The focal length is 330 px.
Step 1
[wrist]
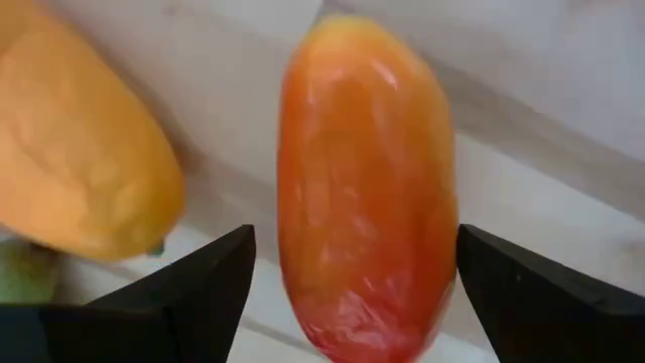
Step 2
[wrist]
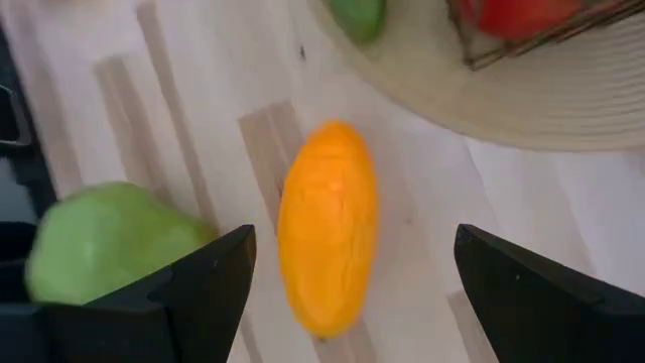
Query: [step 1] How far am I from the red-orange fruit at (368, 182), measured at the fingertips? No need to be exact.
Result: Approx. 29 millimetres
